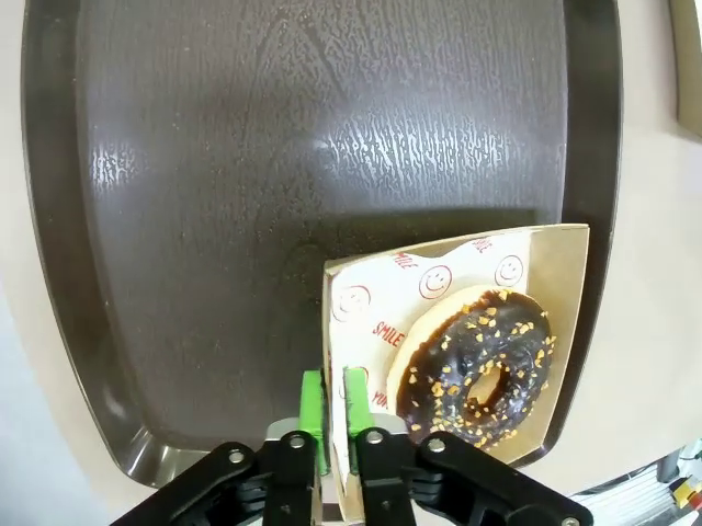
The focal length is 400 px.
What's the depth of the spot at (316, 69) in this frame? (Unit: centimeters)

About 16.0 cm from the camera.

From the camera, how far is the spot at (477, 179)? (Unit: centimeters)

Looks like 18.2 cm.

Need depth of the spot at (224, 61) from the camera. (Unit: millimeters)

The depth is 156 mm.

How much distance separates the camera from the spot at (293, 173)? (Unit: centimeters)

Approximately 17.5 cm.

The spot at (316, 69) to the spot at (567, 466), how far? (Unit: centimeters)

About 34.4 cm.

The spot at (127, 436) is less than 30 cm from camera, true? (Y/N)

Y.

